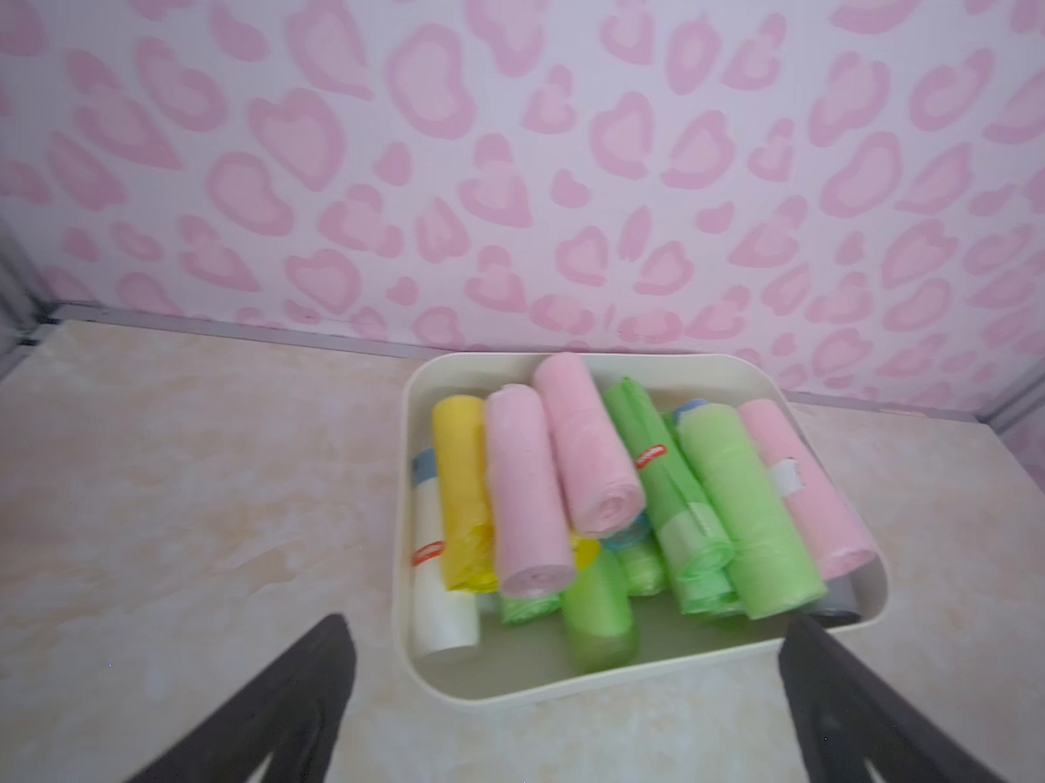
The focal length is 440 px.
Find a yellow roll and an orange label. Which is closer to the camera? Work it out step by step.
Yellow roll: pixel (459, 412), depth ≈ 34.4 cm
Orange label: pixel (433, 550), depth ≈ 31.2 cm
Depths: 31.2 < 34.4
Closer: orange label
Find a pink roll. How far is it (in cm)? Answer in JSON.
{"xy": [829, 526], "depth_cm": 30.3}
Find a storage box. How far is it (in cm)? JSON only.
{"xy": [520, 670], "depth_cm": 31.0}
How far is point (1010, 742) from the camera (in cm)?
34.9
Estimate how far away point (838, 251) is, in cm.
45.6
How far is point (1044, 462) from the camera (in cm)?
58.8
